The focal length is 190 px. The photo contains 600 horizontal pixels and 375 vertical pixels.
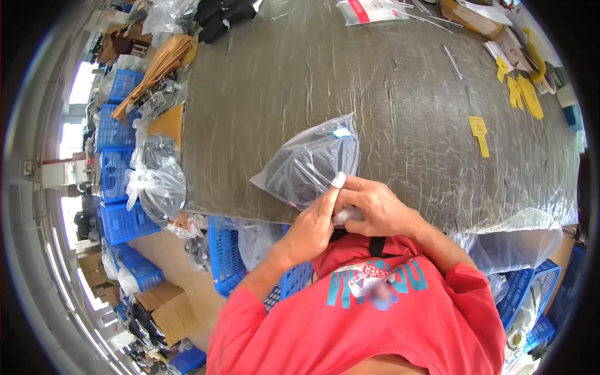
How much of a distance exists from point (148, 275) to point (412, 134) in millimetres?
3198

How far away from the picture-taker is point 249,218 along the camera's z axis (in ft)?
1.573

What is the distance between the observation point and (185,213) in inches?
23.83

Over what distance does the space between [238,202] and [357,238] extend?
313 millimetres

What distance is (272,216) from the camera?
1.490ft

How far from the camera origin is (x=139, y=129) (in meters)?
0.818

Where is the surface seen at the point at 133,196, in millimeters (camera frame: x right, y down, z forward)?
(-559, 2, 468)

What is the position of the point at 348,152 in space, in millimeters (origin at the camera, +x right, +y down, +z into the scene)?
(89, -78, 329)

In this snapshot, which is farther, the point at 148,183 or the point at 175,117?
the point at 175,117

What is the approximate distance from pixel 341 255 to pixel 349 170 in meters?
0.186

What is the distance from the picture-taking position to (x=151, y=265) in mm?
2219

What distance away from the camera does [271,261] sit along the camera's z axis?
0.978 feet

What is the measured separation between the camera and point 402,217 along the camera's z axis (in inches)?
9.62

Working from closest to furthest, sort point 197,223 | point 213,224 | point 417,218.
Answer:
1. point 417,218
2. point 213,224
3. point 197,223

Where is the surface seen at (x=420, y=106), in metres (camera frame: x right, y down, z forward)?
(0.257, -0.189, 0.313)

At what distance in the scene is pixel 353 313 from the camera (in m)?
0.191

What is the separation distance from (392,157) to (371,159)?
0.045m

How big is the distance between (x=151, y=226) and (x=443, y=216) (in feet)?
8.355

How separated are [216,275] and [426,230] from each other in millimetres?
936

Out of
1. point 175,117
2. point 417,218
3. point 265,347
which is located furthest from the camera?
point 175,117

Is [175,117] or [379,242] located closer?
[379,242]

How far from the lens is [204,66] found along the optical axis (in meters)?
0.498

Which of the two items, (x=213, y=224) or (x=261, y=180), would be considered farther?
(x=213, y=224)
